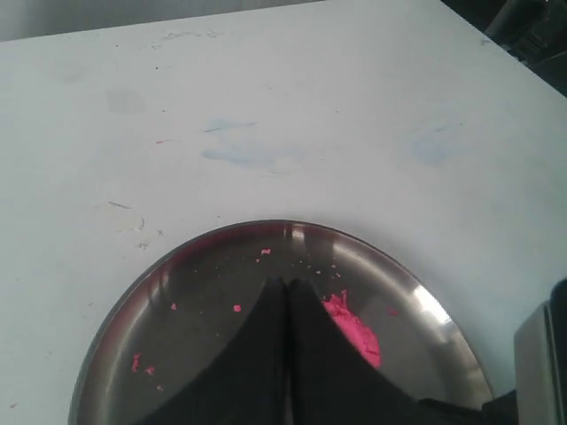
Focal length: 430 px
What distance is the spot at column 87, row 377 from the camera at?
Answer: 245 millimetres or so.
Need depth of the spot at column 366, row 189 from the camera.
Answer: Its depth is about 411 millimetres.
between the spot at column 421, row 72 and the spot at column 495, row 396 which is further from camera
Answer: The more distant is the spot at column 421, row 72.
Is the spot at column 69, row 28 more in the foreground than the spot at column 515, row 291? True or false?
Answer: false
Camera distance of the spot at column 445, row 22?
Answer: It's about 717 millimetres away.
What's the length of the vector from the spot at column 366, row 189 to the spot at column 87, row 377?
Answer: Estimated: 272 millimetres.
